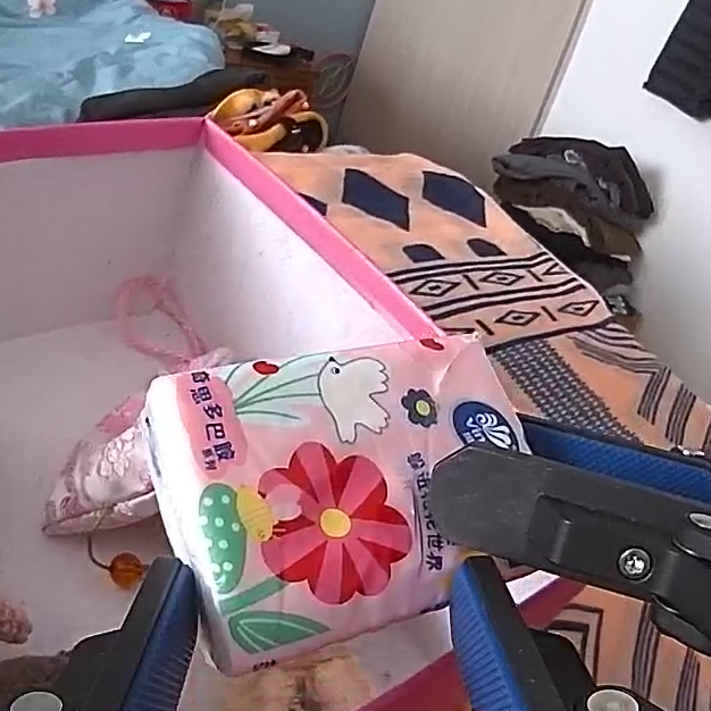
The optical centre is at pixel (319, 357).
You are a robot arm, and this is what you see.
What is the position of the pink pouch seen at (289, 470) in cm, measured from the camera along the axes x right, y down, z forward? (-0.7, 1.3, 12.1)
